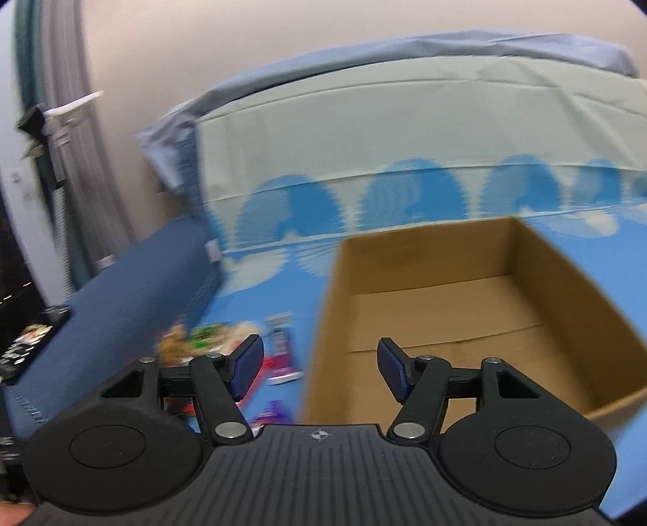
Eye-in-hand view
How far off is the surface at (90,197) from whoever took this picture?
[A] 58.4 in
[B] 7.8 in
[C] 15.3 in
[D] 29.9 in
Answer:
[D] 29.9 in
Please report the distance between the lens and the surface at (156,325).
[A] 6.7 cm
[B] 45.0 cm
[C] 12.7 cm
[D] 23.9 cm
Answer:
[B] 45.0 cm
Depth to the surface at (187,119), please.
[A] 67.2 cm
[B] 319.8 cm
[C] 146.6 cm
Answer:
[A] 67.2 cm
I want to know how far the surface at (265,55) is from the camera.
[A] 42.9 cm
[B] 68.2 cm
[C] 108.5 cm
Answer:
[B] 68.2 cm
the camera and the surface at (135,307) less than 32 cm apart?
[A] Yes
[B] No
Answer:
[B] No
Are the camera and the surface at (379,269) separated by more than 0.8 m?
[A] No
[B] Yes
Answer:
[A] No
